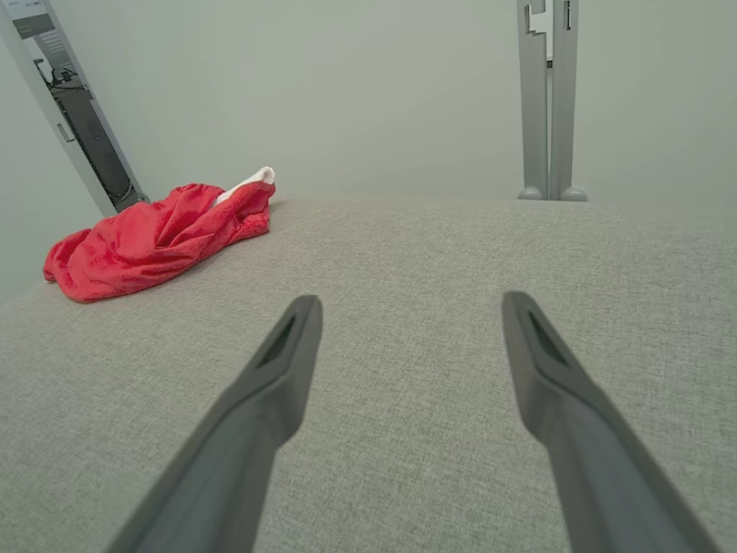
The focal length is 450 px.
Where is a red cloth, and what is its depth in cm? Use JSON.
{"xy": [145, 244], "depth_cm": 39.2}
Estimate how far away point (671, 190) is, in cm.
64.6
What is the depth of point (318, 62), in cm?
77.2
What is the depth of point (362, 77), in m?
0.754
